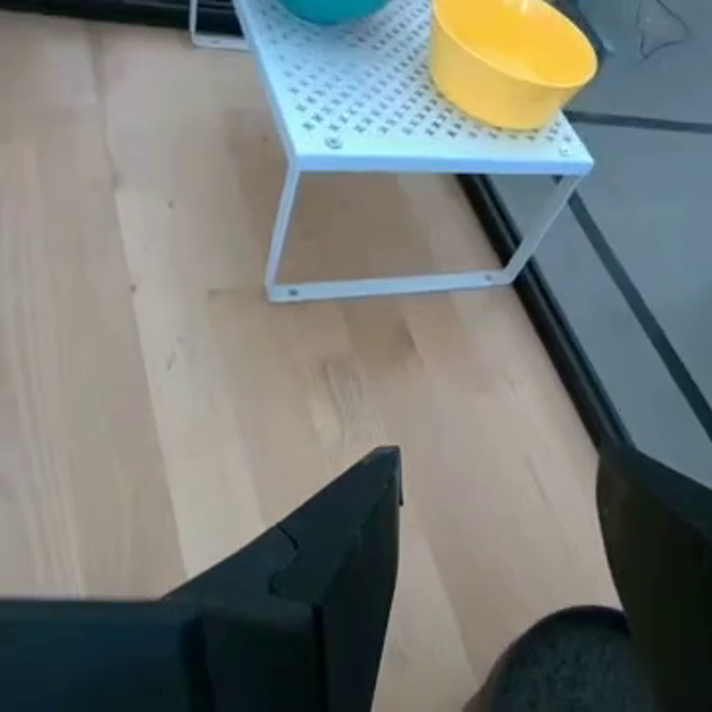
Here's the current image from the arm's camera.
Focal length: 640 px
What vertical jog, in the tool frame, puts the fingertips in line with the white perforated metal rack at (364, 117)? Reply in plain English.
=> The gripper's vertical error to the white perforated metal rack at (364, 117), expressed in its own frame, is 2.3 in up.
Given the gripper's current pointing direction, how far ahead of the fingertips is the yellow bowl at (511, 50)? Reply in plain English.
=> Depth-wise, along the approach, the yellow bowl at (511, 50) lies in front of the fingers by 16.4 in.
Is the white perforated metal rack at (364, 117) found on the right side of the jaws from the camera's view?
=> no
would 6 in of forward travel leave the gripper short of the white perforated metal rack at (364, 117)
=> yes
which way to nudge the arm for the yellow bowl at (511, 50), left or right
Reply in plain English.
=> Relative to the end effector, the yellow bowl at (511, 50) falls on the right.
